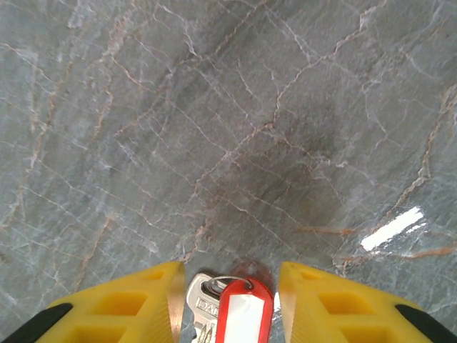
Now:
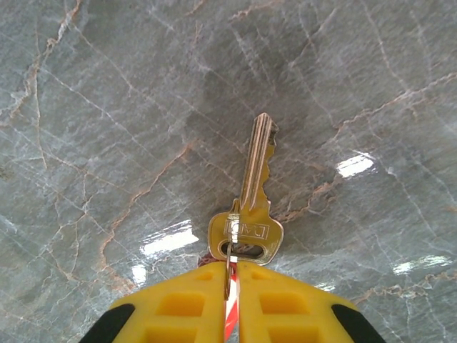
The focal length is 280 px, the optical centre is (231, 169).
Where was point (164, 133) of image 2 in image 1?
[94, 212]
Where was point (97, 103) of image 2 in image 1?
[54, 201]
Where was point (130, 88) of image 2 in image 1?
[70, 187]
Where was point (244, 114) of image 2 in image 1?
[136, 189]
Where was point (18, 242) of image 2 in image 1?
[17, 314]
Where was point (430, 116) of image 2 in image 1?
[249, 164]
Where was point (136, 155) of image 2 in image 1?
[81, 230]
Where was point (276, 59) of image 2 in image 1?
[144, 152]
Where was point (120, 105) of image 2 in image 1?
[66, 199]
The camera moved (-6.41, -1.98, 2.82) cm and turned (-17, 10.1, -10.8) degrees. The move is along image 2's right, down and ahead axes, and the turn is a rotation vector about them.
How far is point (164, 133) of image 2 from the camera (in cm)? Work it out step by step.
In image 1: (94, 212)
Lens distortion: small
Without the rotation = (94, 212) rotated by (17, -10.1, 10.8) degrees = (26, 94)
Shift in x = 26 - 164 = -138 px
Pixels from centre = 26 - 231 = -205 px
Depth = (focal length · move right - pixels from centre · move ahead) / shift = (280 · (-6.41) - (-205) · 2.82) / (-138) = (-1794.8 - (-578.1)) / (-138) = -1216.7 / (-138) = 8.8 cm
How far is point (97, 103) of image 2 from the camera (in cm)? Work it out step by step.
In image 1: (54, 201)
Lens distortion: small
Without the rotation = (54, 201) rotated by (17, -10.1, 10.8) degrees = (-27, 70)
Shift in x = -27 - 97 = -124 px
Pixels from centre = -27 - 231 = -258 px
Depth = (focal length · move right - pixels from centre · move ahead) / shift = (280 · (-6.41) - (-258) · 2.82) / (-124) = (-1794.8 - (-727.56)) / (-124) = -1067.24 / (-124) = 8.6 cm
